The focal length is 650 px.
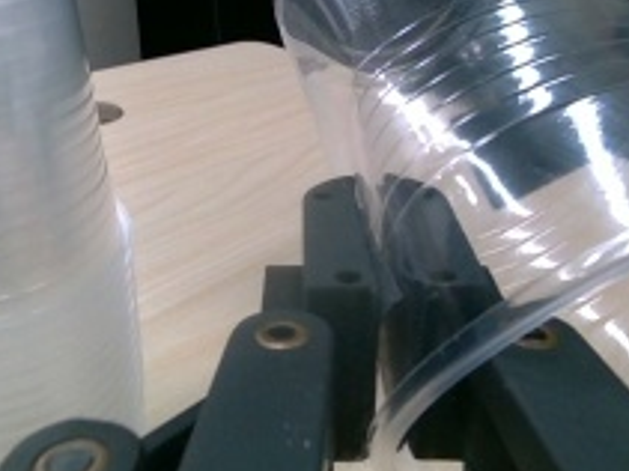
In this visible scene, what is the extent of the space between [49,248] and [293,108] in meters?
0.390

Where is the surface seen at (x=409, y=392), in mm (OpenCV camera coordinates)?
(11, 18, 78)

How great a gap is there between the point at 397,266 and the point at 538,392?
0.085ft

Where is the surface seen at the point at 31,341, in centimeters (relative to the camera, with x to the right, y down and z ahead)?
(-6.3, 2.3, 14.4)

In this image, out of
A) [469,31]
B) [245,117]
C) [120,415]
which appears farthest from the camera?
[245,117]

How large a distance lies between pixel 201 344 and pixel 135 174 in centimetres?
16.4

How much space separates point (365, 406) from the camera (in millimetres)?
84

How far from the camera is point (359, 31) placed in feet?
0.391

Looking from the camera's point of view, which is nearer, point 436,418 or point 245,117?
point 436,418

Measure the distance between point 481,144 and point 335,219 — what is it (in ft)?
0.080

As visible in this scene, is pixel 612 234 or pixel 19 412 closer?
pixel 612 234

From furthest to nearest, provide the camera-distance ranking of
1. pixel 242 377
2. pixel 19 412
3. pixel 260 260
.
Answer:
pixel 260 260 > pixel 19 412 > pixel 242 377

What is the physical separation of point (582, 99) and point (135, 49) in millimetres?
1866

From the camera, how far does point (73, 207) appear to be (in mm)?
143

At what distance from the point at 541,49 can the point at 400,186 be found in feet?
0.089

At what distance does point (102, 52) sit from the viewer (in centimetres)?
173.6

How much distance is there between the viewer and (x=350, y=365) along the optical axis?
0.082m

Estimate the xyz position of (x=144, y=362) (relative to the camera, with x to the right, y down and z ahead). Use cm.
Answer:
(-6.8, 5.0, 26.1)

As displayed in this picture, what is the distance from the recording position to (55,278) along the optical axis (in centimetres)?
14.4

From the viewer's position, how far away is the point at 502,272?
78 millimetres

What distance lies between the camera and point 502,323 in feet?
0.243

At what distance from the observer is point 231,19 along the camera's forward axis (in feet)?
4.786

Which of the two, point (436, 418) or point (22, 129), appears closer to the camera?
point (436, 418)
